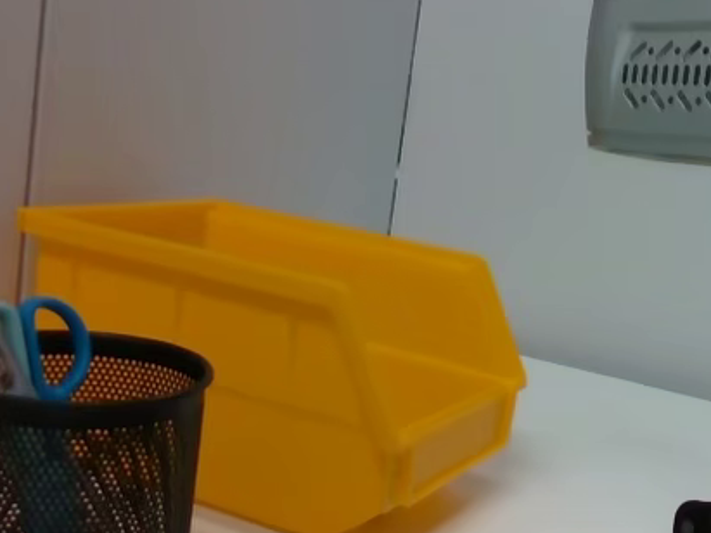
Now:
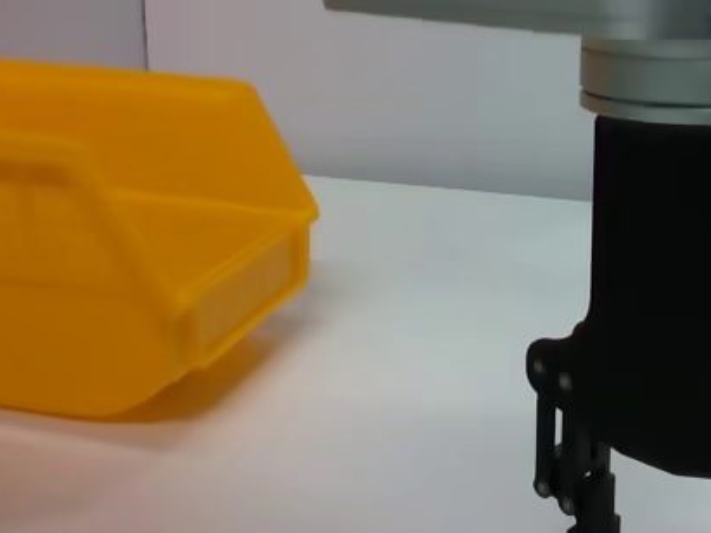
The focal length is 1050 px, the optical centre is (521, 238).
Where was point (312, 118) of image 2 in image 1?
[525, 301]
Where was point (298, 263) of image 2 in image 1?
[501, 427]
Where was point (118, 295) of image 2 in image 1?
[350, 426]
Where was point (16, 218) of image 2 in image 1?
[281, 347]
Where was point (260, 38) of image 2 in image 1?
[491, 224]
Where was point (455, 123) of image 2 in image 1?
[658, 324]
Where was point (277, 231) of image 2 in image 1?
[489, 393]
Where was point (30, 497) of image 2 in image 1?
out of view
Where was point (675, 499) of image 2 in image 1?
out of view
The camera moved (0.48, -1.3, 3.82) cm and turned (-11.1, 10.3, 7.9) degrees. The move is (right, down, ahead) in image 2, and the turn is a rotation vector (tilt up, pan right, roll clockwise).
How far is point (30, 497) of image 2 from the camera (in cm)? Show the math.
Same point in image 1: out of view, so can't triangulate
Depth by eye ~ 37.6 cm
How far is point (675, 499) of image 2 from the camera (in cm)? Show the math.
Same point in image 1: out of view, so can't triangulate
Depth by eye ~ 39.8 cm
